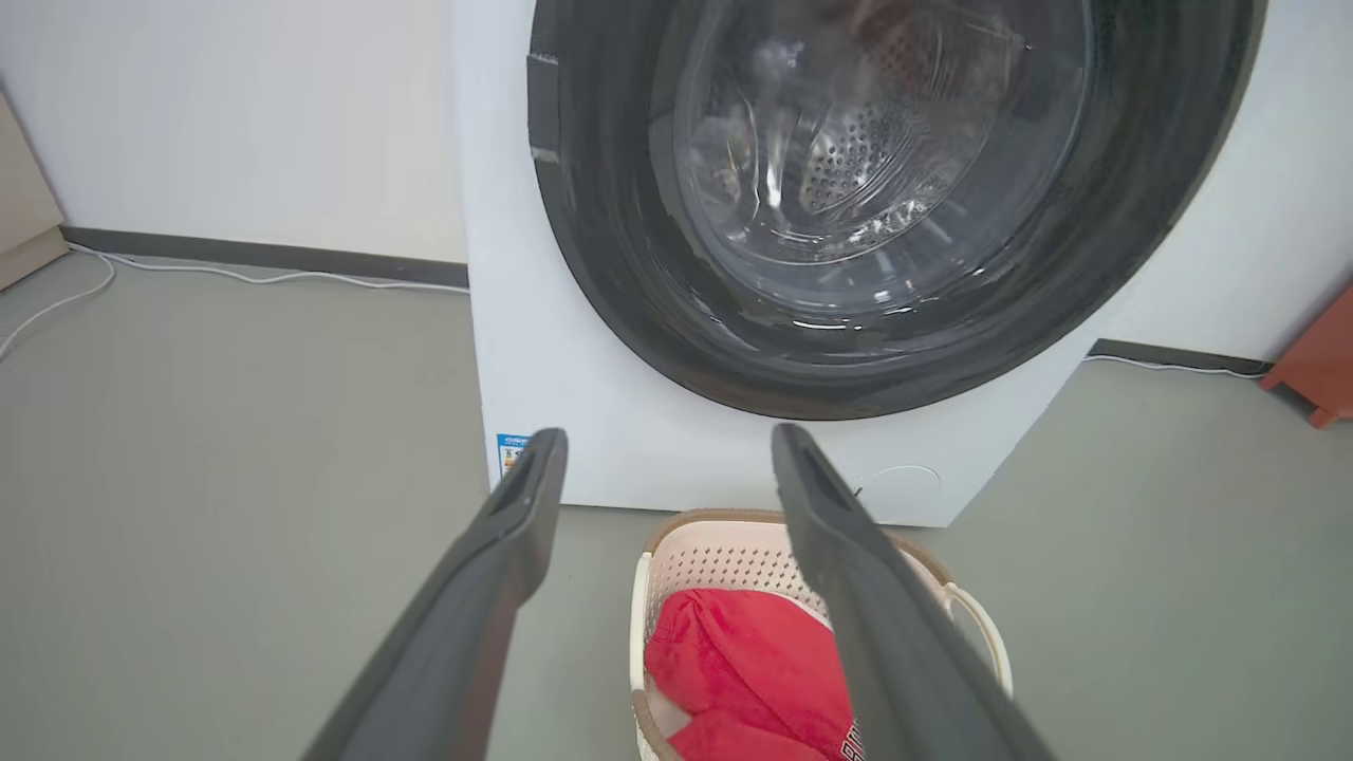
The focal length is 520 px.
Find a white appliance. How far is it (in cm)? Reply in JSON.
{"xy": [825, 204], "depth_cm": 43.8}
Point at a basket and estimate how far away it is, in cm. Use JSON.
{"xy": [716, 548], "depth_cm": 54.0}
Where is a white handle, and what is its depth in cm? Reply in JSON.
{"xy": [960, 593], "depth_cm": 48.0}
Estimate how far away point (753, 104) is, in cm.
38.5
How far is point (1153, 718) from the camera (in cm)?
57.7
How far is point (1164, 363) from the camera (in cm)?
135.1
